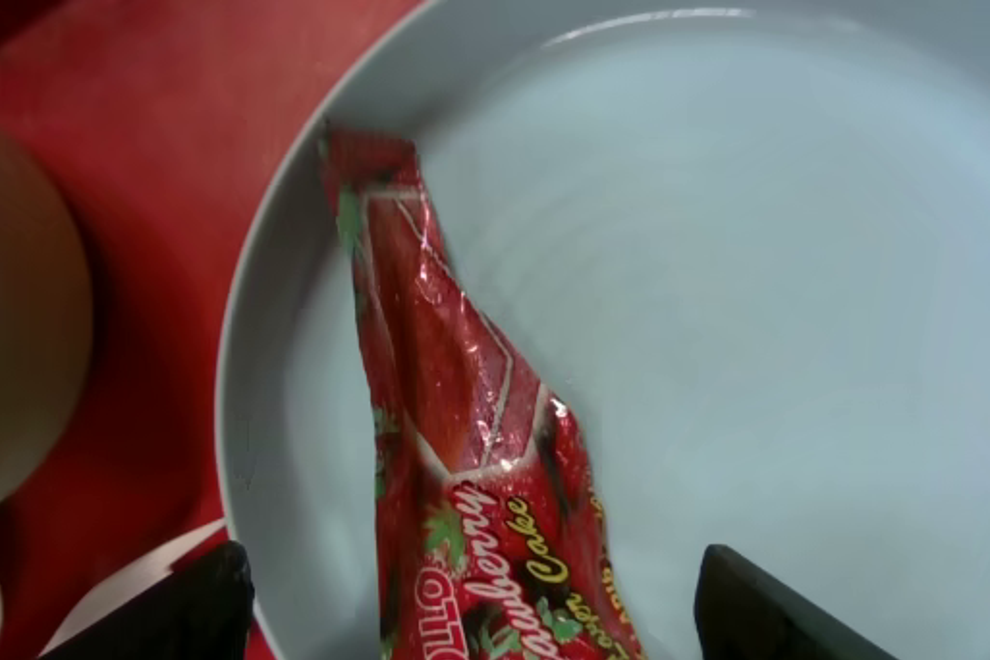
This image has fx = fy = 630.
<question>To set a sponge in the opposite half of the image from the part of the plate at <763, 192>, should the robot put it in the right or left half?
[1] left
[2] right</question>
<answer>[1]</answer>
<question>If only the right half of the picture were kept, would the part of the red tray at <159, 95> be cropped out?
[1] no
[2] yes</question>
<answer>[2]</answer>
